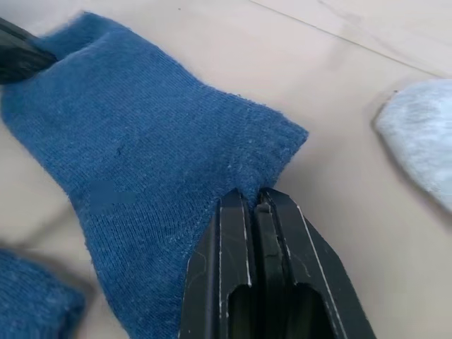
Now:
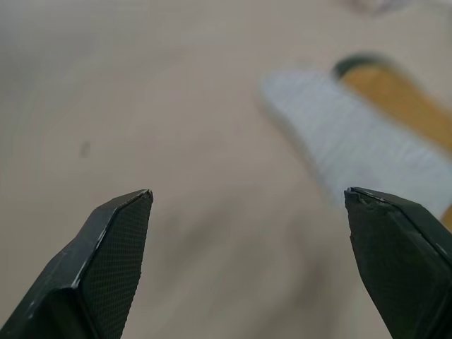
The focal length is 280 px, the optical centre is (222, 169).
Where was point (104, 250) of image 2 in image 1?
on the gripper
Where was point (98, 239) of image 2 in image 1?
on the gripper
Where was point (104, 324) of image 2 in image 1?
on the gripper
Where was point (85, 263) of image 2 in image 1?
on the gripper
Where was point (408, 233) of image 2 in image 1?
on the gripper
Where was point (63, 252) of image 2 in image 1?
on the gripper
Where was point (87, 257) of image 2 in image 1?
on the gripper
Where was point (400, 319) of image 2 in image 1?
on the gripper
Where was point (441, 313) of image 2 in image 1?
on the gripper
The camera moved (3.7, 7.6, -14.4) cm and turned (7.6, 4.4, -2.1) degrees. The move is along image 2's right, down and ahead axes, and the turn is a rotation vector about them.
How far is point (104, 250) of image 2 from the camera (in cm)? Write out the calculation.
In image 1: it moves with the camera, so can't triangulate
Depth ~ 6.4 cm
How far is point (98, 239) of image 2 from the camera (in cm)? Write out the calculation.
In image 1: it moves with the camera, so can't triangulate
Depth ~ 6.4 cm
